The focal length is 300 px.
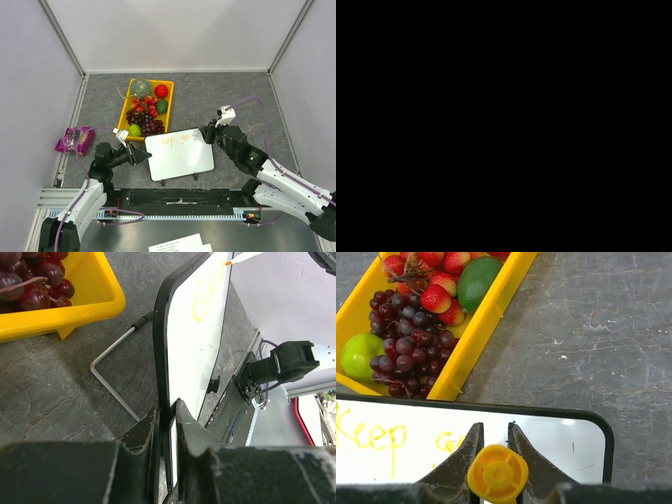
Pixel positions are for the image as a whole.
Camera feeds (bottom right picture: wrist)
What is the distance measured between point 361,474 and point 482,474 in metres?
0.245

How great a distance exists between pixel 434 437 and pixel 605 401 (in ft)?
0.667

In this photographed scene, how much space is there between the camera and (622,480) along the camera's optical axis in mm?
302

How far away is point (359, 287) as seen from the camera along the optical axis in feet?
1.551

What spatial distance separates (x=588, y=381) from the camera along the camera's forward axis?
359 millimetres

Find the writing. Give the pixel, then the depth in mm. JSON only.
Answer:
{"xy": [370, 435], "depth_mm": 263}

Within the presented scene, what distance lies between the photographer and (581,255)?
1.463 ft

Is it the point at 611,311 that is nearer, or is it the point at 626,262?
the point at 611,311

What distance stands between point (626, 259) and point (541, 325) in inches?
5.92

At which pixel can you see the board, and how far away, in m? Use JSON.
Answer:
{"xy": [577, 441], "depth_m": 0.207}

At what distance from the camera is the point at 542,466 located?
0.091 meters

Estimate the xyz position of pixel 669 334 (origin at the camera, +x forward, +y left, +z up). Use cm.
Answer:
(35.5, -19.7, 5.1)

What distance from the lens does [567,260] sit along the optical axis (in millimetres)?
450

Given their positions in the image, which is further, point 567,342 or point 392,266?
point 392,266

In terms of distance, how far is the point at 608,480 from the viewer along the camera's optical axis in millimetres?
206

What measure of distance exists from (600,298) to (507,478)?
1.231 ft

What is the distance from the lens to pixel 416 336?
0.402m

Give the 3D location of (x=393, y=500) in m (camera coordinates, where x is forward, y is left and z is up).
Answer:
(0.033, 0.013, -0.014)

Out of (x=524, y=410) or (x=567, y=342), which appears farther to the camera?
(x=567, y=342)
